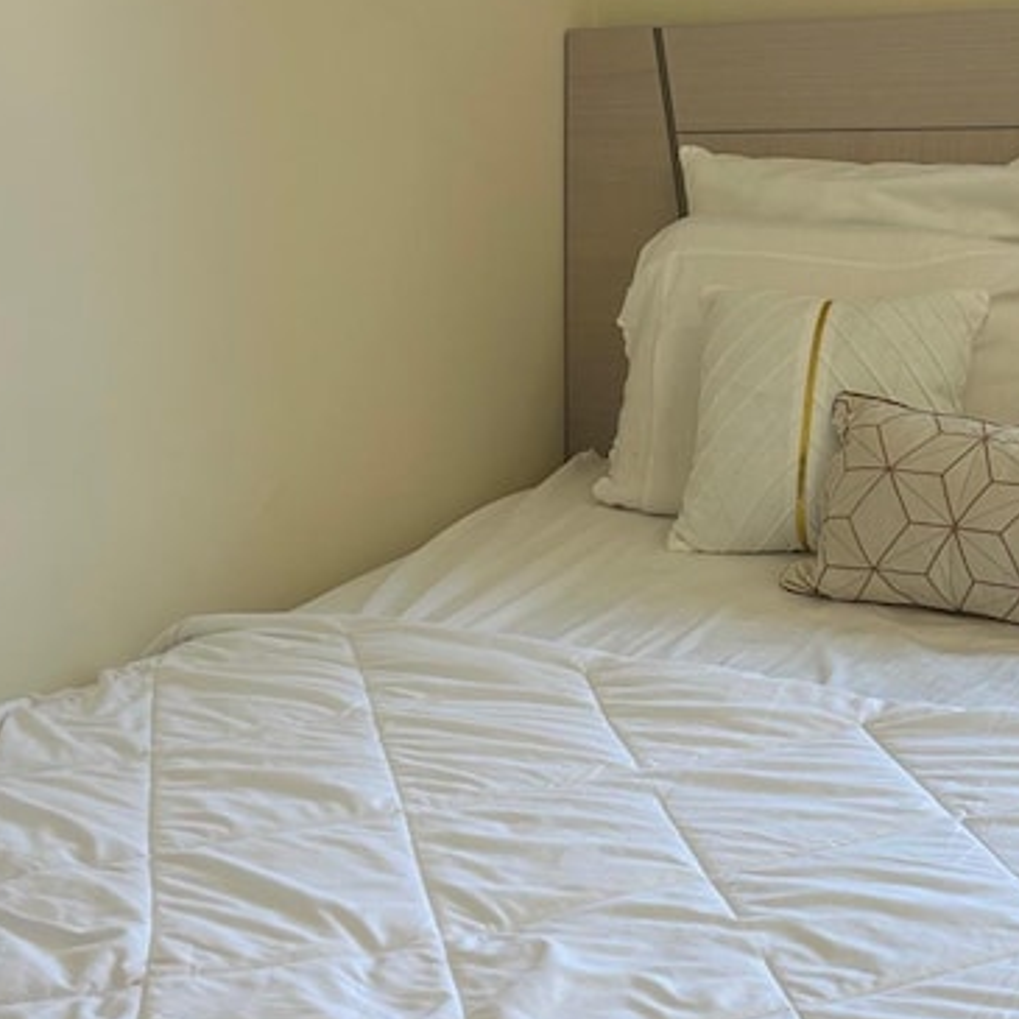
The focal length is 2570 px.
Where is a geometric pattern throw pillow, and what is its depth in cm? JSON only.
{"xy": [1000, 520], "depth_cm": 330.3}
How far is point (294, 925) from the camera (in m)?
2.736
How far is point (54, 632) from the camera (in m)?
3.496
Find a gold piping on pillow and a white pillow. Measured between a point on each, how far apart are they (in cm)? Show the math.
Gold piping on pillow: at (808, 431), depth ≈ 358.2 cm
White pillow: at (816, 272), depth ≈ 377.7 cm
Difference in the image plane ≈ 27.0 cm
Depth difference = 377.7 − 358.2 = 19.5 cm
Distance = √(difference in the image plane² + depth difference²) = √(27.0² + 19.5²) = 33.3 cm
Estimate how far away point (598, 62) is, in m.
4.236
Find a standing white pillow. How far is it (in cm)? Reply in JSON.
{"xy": [900, 191], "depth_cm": 386.0}
